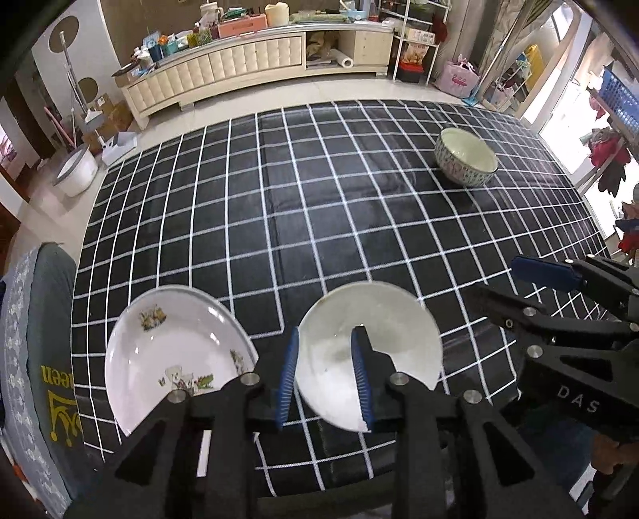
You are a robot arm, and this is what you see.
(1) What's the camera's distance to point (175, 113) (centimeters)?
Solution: 112.7 centimeters
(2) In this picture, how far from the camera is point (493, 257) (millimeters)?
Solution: 278 millimeters
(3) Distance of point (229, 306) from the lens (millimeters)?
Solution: 247 millimeters
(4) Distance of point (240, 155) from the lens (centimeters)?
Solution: 33.9 centimeters
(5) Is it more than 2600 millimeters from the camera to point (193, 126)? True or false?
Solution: false
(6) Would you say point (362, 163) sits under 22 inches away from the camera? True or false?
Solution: true
